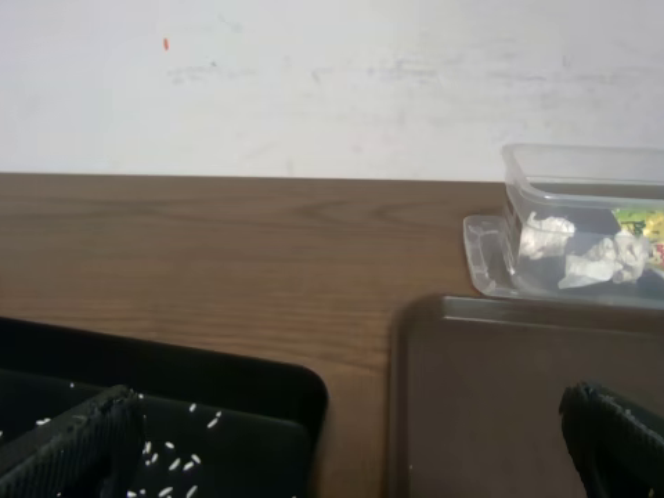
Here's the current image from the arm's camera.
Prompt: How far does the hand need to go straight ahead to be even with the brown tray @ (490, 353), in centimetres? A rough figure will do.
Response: That'd be 20 centimetres.

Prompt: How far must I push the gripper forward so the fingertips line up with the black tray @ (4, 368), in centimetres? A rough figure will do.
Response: Estimated 17 centimetres.

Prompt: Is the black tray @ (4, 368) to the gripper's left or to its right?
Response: Left, I think.

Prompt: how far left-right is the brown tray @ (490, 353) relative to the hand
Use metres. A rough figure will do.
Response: Best guess: 0.11 metres right.

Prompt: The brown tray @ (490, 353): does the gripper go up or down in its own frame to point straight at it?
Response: You'd move down.

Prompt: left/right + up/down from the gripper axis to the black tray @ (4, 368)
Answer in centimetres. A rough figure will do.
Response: You'd move 24 centimetres left and 14 centimetres down.

